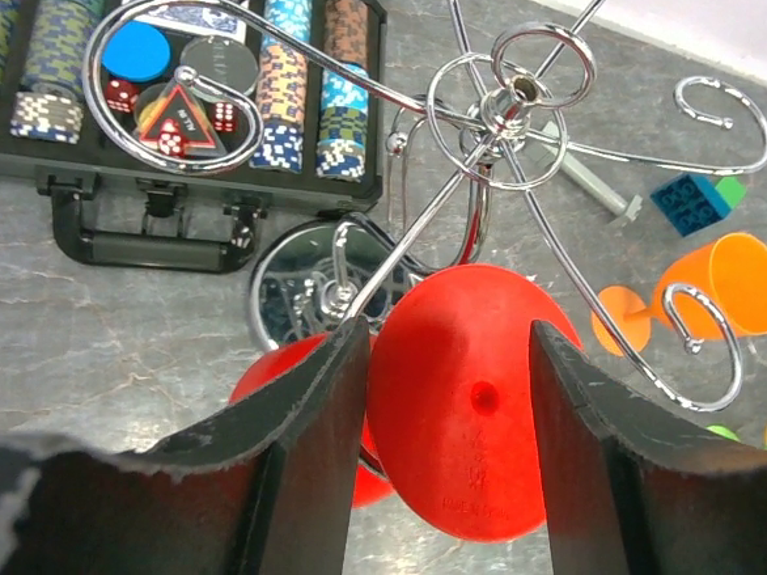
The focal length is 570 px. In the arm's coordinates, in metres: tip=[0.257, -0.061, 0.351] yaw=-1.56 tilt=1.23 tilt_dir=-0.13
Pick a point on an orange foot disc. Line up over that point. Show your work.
Orange foot disc: at (450, 417)
Spot straight below the gripper: (446, 337)
Offset right in the picture ~ 0.001 m
Offset up in the picture ~ -0.021 m
Picture right, in the arm's axes = (cos(yaw), sin(yaw)) = (cos(-1.56), sin(-1.56)) = (0.011, -1.000)
Picture up, in the arm's axes = (-sin(yaw), cos(yaw)) = (1.000, 0.011)
Move = offset right * picture right + offset up * picture up = 0.001 * (0.011, -1.000) + (-0.021) * (1.000, 0.011) = (-0.021, -0.001) m
New position = tip + move = (0.257, -0.061) + (-0.021, -0.001) = (0.236, -0.062) m
Distance to move = sqrt((-0.021)**2 + (-0.001)**2) = 0.021 m
Lined up before moving (within 0.02 m)? 0.021 >= 0.02, so no
